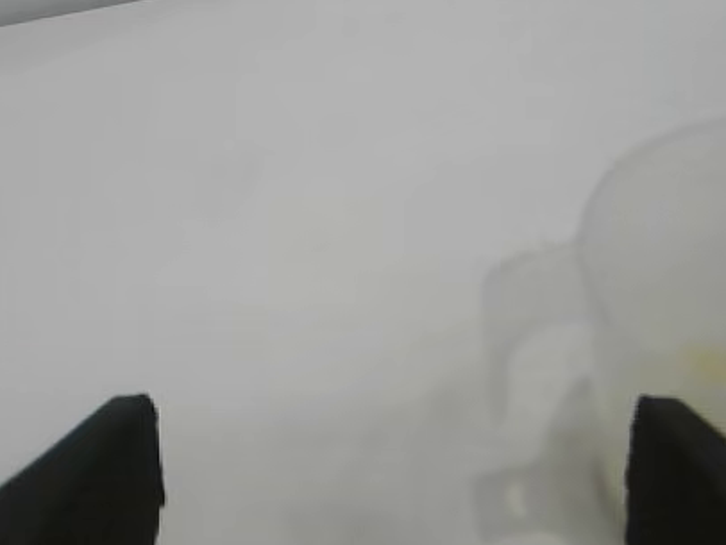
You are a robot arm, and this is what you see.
farther from camera (the spot at pixel (274, 320) vs the spot at pixel (666, 88)) - the spot at pixel (666, 88)
the spot at pixel (422, 419) depth value - 23.3 centimetres
camera proximity the spot at pixel (644, 463) vs the spot at pixel (124, 72) - the spot at pixel (644, 463)
dist the spot at pixel (124, 72) to the spot at pixel (644, 463) - 31.7 centimetres
more distant: the spot at pixel (210, 361) or the spot at pixel (265, 79) - the spot at pixel (265, 79)
the spot at pixel (666, 88) → the spot at pixel (274, 320) length - 15.8 centimetres
